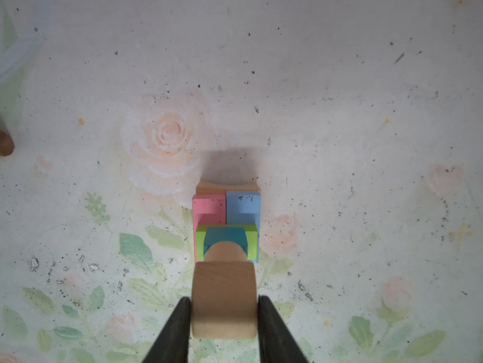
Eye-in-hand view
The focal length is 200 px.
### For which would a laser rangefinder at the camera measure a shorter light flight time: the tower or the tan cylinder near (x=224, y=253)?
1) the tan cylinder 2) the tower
1

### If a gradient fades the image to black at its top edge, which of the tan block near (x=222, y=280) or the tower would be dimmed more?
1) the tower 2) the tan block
1

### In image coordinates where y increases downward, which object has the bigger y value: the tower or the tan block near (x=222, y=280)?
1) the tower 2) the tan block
2

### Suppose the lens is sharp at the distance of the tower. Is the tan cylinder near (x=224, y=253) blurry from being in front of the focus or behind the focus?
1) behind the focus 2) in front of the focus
2

